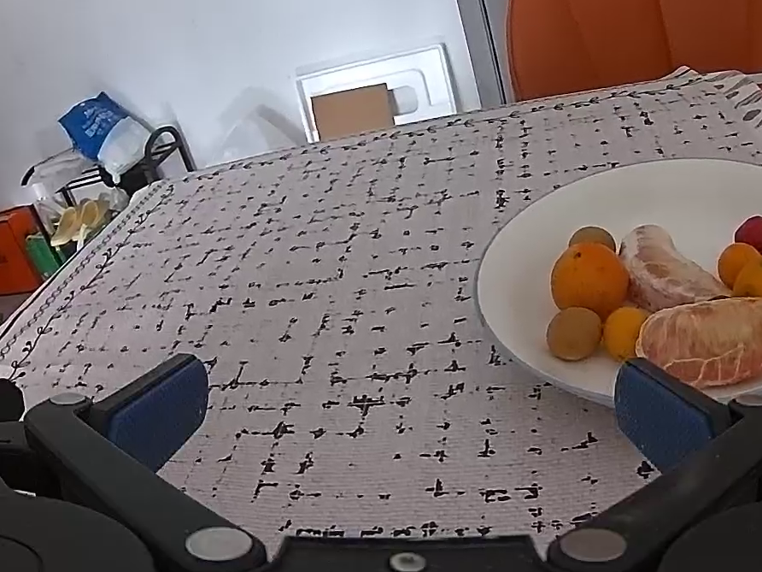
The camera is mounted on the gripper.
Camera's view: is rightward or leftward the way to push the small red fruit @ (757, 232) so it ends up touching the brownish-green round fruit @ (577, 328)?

Leftward

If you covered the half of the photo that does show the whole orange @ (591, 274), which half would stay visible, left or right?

Left

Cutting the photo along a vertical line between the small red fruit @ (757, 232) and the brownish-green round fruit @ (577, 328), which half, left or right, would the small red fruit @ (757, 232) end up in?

Right

